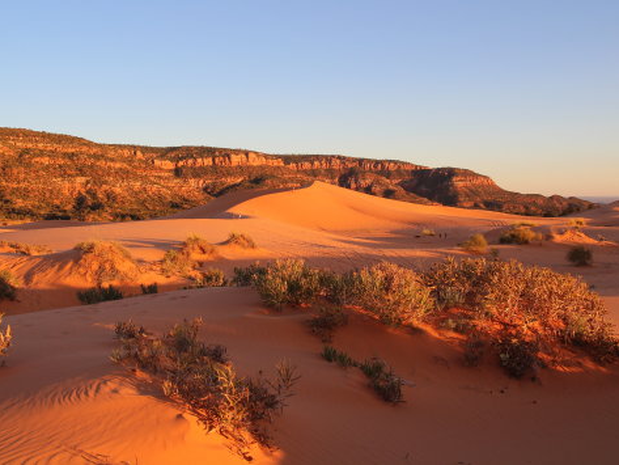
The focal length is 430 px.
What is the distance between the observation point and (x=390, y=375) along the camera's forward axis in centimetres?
503

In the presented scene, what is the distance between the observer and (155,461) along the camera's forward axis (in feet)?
9.03

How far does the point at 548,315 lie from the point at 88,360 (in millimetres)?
6046

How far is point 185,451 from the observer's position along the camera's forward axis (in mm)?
2896

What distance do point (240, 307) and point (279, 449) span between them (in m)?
4.17

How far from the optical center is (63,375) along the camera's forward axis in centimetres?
388

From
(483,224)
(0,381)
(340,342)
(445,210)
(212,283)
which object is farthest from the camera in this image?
(445,210)

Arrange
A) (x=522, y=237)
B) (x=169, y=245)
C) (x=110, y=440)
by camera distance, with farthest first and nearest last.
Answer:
(x=522, y=237) > (x=169, y=245) > (x=110, y=440)

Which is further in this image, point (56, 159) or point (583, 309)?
point (56, 159)

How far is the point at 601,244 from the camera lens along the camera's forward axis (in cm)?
2223

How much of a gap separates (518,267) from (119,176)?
184 ft

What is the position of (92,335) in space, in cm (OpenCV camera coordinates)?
(-307, 146, 583)

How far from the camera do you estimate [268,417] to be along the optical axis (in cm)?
350

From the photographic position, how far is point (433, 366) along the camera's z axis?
18.9 feet

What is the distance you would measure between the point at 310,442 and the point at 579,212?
5781 cm

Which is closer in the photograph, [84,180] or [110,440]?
[110,440]

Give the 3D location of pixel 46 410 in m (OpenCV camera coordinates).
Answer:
(-2.02, 1.36, 3.14)

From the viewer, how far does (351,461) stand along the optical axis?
3505 millimetres

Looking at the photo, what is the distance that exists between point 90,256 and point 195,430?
11.4 m

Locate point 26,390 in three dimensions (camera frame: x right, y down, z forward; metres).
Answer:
(-2.45, 1.38, 3.55)

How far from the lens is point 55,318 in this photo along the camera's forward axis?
23.5 ft

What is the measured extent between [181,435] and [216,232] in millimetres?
22043
